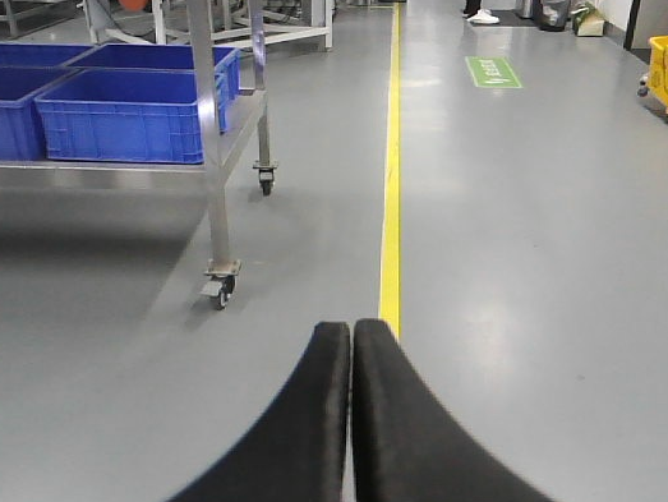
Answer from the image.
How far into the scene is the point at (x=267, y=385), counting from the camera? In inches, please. Its depth is about 58.9 inches.
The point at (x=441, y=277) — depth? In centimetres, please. The camera is 189.6 centimetres from the point at (x=441, y=277).
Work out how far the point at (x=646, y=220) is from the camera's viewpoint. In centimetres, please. It's roughly 222.0 centimetres from the lens.
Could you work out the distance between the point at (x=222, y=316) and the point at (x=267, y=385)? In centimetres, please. 30.8 centimetres
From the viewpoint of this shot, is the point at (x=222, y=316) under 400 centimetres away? Yes.
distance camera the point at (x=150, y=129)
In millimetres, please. The point at (x=150, y=129) sits about 1630 millimetres away.
